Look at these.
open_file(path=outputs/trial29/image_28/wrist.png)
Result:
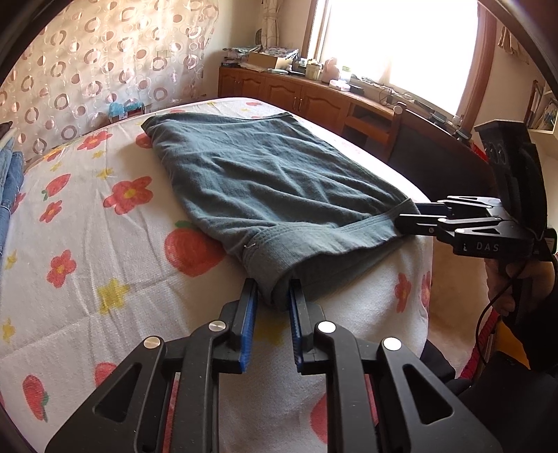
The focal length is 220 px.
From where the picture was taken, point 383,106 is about 107.6 centimetres away.
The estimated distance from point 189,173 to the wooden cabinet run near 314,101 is 135.1 centimetres.
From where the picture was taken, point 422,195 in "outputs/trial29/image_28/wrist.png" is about 25.3 centimetres away.
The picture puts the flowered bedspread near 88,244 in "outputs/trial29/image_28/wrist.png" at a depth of 12.6 centimetres.
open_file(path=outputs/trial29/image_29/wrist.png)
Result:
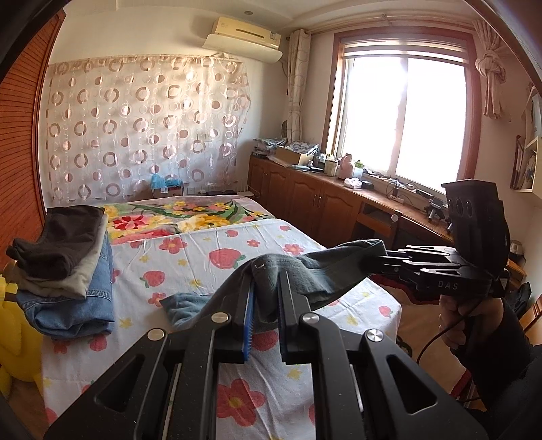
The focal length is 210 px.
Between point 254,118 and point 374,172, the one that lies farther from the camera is point 254,118.
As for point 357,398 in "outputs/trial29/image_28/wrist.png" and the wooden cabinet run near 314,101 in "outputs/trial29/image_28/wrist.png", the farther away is the wooden cabinet run near 314,101 in "outputs/trial29/image_28/wrist.png".
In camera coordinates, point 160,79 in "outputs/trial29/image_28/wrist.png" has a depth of 130.3 centimetres.
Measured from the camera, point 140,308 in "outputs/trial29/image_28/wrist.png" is 10.7 centimetres away.
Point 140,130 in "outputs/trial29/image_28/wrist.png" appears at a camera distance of 26.2 centimetres.
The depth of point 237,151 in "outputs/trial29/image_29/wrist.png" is 215.3 centimetres.
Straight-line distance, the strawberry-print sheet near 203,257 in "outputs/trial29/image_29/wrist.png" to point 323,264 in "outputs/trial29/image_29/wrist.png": 32.2 centimetres.
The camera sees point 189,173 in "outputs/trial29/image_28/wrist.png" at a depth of 16.8 centimetres.
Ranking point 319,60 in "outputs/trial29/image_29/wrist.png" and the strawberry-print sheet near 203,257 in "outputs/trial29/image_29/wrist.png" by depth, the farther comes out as point 319,60 in "outputs/trial29/image_29/wrist.png".
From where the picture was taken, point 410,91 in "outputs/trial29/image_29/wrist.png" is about 113.4 centimetres away.
